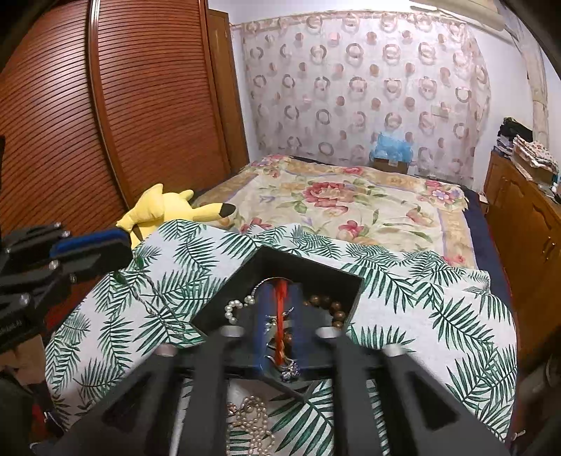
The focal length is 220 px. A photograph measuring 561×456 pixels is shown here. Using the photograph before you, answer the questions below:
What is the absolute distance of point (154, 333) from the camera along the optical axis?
0.235 metres

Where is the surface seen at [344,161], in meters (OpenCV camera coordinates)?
(0.624, -0.726, 1.936)

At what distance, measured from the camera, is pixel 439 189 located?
0.975 meters

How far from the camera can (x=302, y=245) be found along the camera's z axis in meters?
0.728

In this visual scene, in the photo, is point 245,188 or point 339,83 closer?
point 245,188

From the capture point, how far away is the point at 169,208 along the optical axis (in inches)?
26.50

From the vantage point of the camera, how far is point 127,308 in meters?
0.269

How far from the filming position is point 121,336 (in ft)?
0.747

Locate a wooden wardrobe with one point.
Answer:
(88, 123)

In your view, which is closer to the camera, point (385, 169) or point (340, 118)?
point (385, 169)

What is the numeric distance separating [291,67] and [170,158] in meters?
1.472

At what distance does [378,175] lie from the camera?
3.779ft

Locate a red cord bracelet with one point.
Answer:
[281,309]

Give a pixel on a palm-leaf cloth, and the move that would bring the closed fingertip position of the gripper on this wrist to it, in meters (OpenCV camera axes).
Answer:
(438, 316), offset (0.195, 0.061, 0.070)

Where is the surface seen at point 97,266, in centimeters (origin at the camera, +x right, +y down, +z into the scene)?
(-9.6, 1.6, 8.4)

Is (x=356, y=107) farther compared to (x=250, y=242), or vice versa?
(x=356, y=107)

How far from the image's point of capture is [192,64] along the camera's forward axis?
838mm

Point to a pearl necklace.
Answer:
(251, 421)

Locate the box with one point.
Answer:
(354, 291)

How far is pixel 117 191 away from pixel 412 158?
2134 mm

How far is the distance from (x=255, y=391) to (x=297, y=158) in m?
1.467

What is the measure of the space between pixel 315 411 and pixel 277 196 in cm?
101.2
